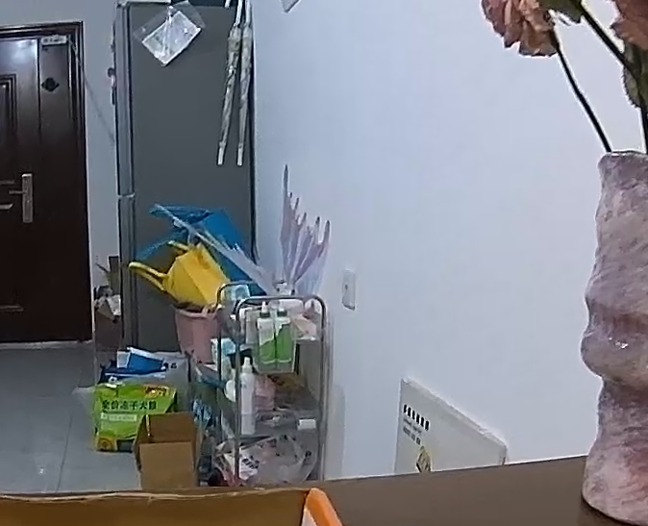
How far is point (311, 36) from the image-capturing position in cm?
206.7

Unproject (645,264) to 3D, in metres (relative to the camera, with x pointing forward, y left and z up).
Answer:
(0.425, -0.207, 0.005)

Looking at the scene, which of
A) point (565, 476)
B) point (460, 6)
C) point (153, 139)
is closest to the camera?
point (565, 476)

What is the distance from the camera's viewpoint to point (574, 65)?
2.954 feet

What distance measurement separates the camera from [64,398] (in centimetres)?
330.9

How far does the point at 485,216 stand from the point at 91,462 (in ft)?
6.43

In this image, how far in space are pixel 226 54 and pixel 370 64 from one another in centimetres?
142.1

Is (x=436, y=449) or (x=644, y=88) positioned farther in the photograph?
(x=436, y=449)

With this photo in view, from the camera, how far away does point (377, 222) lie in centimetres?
163.8

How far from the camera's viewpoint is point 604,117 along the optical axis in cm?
85.0

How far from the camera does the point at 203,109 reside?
2.90m

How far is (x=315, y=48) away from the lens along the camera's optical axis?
2042 mm

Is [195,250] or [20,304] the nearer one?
[195,250]

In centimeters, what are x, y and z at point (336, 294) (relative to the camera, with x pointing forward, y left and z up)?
(193.5, -3.2, -8.4)

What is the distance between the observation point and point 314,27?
204.2 cm

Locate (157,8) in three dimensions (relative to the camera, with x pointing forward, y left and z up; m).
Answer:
(2.816, 0.644, 1.081)

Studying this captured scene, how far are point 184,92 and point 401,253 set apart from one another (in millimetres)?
1680

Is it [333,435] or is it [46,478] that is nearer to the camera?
[333,435]

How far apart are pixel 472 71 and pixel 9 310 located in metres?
3.84

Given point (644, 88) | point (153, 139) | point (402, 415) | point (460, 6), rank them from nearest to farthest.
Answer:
point (644, 88), point (460, 6), point (402, 415), point (153, 139)

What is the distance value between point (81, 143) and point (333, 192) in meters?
2.87

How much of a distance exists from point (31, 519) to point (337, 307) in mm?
1624

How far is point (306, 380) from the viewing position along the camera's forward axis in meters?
2.01
